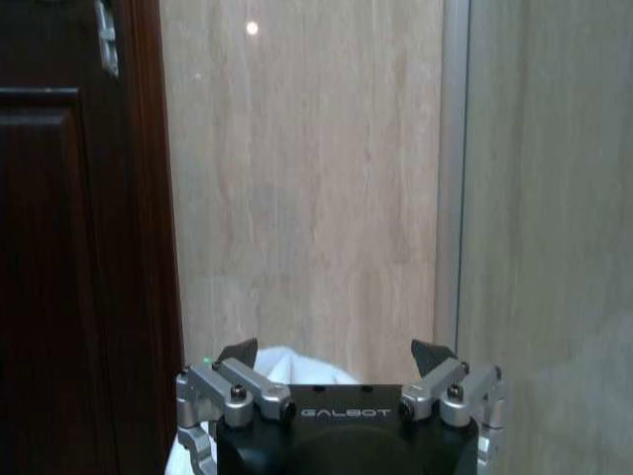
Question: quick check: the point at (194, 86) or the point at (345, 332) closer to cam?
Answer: the point at (194, 86)

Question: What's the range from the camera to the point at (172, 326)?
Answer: 59.0 cm

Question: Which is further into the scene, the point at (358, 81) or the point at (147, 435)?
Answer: the point at (147, 435)

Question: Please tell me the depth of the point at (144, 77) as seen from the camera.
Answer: 53.5 cm

